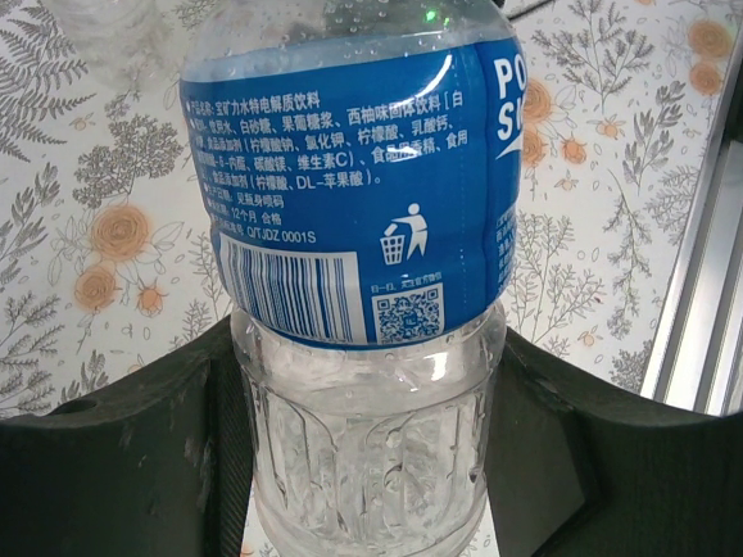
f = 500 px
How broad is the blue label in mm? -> 53 millimeters.
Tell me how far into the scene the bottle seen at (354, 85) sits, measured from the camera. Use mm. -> 67 millimeters.
